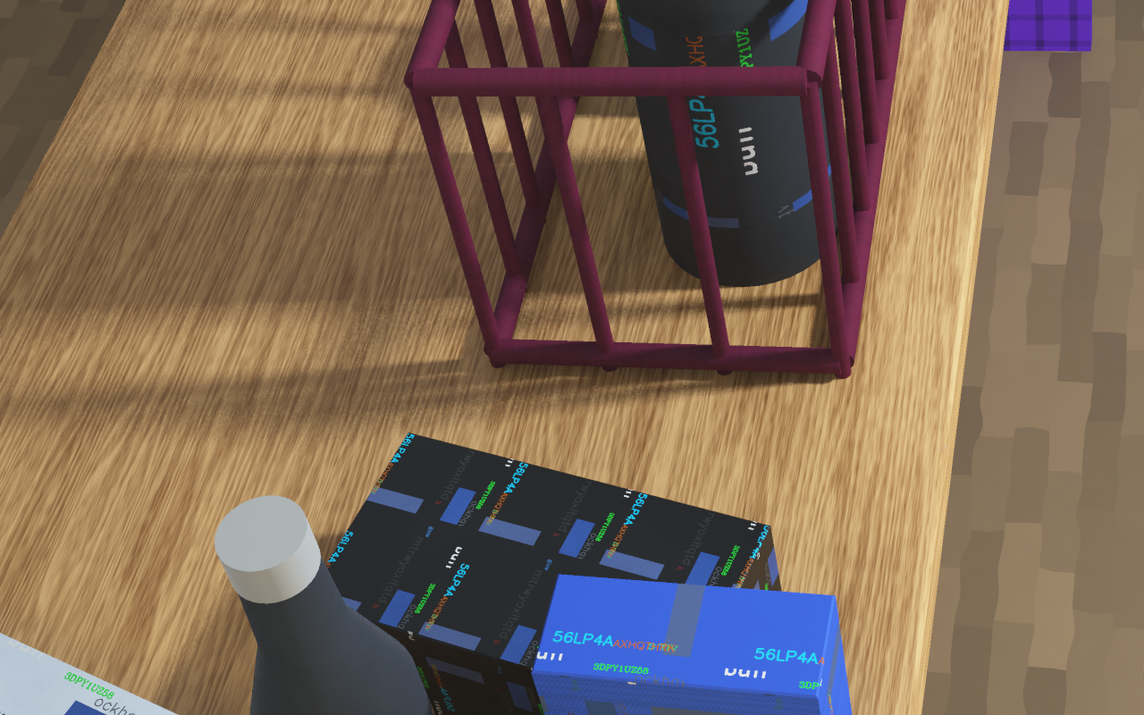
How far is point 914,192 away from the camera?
42.08 inches

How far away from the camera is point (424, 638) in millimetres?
862

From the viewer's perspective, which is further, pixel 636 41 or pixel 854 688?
pixel 636 41

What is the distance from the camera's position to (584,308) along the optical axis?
1.054 metres

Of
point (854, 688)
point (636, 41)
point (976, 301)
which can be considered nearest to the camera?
point (854, 688)

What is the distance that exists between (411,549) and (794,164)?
25.9 centimetres

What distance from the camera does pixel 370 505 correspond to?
0.912m

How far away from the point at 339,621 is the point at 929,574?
11.95 inches

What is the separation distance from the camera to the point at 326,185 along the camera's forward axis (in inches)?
45.16

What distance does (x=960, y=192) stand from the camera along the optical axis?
3.489ft

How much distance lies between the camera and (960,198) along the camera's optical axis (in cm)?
106.1

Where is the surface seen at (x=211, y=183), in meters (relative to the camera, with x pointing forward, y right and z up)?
(1.164, -0.192, 0.093)

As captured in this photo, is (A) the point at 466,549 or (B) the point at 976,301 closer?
(A) the point at 466,549

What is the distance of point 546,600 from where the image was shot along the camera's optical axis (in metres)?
0.863

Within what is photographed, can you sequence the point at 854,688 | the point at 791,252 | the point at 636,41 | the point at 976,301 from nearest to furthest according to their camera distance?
the point at 854,688 → the point at 636,41 → the point at 791,252 → the point at 976,301

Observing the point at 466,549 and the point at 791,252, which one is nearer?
the point at 466,549

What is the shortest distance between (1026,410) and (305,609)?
1156 millimetres

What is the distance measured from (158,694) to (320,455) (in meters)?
0.140

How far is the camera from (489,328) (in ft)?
3.338

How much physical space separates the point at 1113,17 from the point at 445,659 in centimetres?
139.2

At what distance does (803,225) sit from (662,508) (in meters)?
0.202

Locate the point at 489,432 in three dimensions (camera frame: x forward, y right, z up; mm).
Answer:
(1011, -38, -35)

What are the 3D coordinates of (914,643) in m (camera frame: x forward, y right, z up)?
(0.894, 0.140, -0.117)
